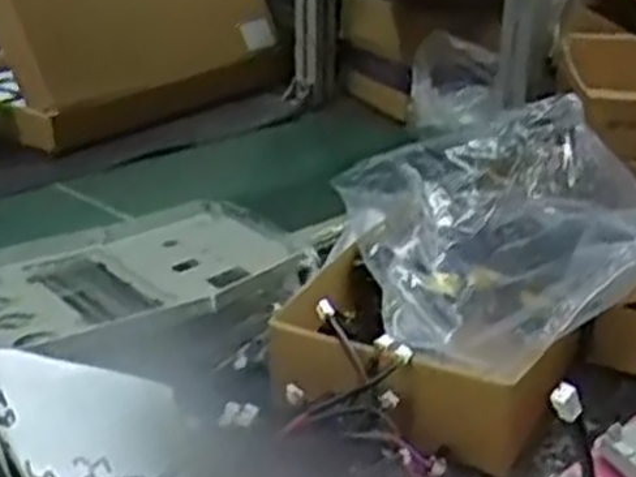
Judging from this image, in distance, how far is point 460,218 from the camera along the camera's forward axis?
0.763 meters

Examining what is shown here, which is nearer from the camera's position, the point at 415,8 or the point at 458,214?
the point at 458,214

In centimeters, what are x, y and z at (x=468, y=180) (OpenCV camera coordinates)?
(11.6, -4.5, 75.1)

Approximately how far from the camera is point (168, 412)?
60.1cm

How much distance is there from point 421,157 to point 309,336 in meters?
0.207

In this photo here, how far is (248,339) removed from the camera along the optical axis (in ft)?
2.275

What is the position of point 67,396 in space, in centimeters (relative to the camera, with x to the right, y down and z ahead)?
(-14.2, 9.0, 56.9)

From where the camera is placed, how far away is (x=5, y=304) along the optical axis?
2.148 feet

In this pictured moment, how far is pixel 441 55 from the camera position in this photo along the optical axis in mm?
1093

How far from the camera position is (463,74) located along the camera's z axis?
114.5 cm

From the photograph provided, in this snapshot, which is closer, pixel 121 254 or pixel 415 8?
pixel 121 254

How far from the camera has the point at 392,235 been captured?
0.754 m

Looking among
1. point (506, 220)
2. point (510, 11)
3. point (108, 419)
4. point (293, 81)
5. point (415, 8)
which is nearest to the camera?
point (108, 419)

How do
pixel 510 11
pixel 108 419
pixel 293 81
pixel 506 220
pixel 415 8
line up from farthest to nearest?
pixel 293 81, pixel 415 8, pixel 510 11, pixel 506 220, pixel 108 419

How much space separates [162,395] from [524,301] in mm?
270

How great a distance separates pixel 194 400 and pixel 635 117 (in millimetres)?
392

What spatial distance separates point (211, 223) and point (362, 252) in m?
0.124

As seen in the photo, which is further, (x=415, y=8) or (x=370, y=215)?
(x=415, y=8)

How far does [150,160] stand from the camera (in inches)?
48.23

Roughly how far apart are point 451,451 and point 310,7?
0.732 metres

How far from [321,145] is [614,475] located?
2.438 ft

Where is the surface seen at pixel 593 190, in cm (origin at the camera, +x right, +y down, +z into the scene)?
(20.2, -3.5, 71.0)

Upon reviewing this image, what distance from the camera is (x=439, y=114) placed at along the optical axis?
1.060 m
